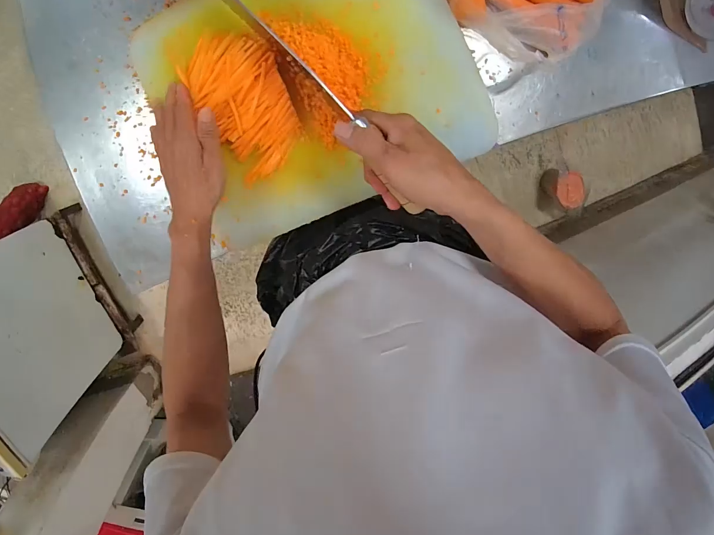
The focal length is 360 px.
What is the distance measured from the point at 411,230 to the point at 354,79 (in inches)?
7.36

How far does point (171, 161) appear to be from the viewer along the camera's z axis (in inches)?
13.68

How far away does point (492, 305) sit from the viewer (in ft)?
0.892

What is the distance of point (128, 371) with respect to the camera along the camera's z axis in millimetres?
1298

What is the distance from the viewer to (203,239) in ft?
1.193

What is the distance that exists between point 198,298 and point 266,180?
16.6 cm

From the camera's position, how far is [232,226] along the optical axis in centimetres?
44.5

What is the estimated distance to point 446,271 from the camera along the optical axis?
1.044 feet

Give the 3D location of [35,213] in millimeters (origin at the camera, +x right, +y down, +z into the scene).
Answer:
(-1360, -233, 1066)

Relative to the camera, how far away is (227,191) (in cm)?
42.3

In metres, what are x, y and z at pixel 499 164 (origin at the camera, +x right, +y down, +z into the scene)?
(0.566, -0.399, 1.298)

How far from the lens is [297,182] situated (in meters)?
0.425

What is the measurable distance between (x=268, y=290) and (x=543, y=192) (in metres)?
1.269

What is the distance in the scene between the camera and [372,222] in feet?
1.336

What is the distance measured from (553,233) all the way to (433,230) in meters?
1.189

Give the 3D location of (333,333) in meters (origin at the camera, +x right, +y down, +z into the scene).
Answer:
(-0.019, 0.053, 0.288)

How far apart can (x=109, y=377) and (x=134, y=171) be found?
1.151 m
